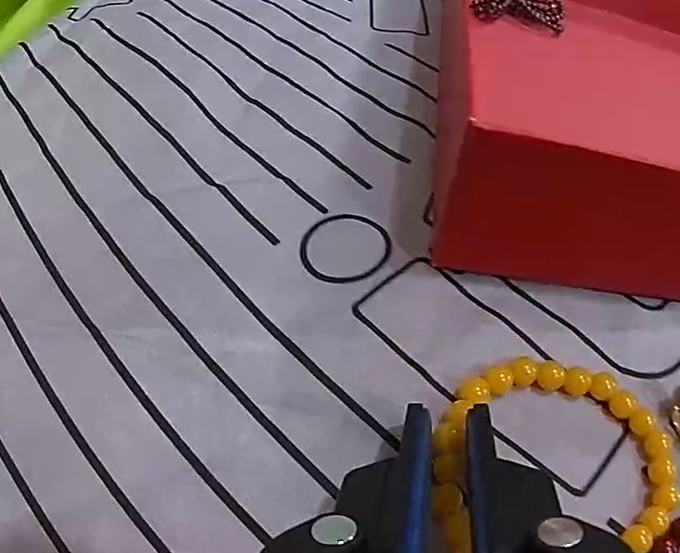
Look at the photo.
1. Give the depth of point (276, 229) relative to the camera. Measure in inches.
Point (276, 229) lies at roughly 6.5 in from the camera.
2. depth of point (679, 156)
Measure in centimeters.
Looking through the camera, point (679, 156) is about 20.5 cm away.
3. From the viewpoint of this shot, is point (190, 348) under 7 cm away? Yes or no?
No.
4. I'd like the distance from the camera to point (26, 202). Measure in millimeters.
The distance between the lens and point (26, 202) is 163 mm.
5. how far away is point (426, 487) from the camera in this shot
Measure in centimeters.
The distance from the camera to point (426, 487) is 9.2 cm.
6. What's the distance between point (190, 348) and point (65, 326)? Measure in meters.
The real-world distance between point (190, 348) and point (65, 326) is approximately 0.036 m.
